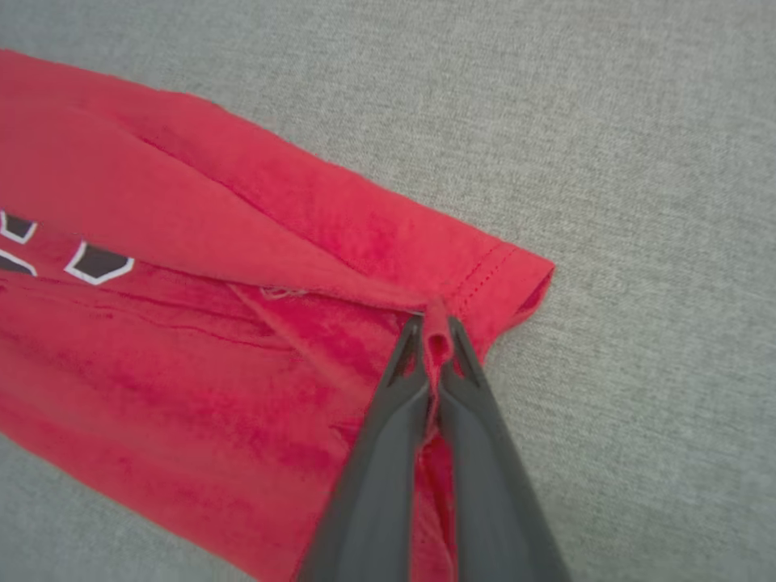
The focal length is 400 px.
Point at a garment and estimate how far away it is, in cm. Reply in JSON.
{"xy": [169, 280], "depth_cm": 14.6}
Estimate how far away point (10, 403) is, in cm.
14.8
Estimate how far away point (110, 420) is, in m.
0.14
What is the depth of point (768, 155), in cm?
12.8
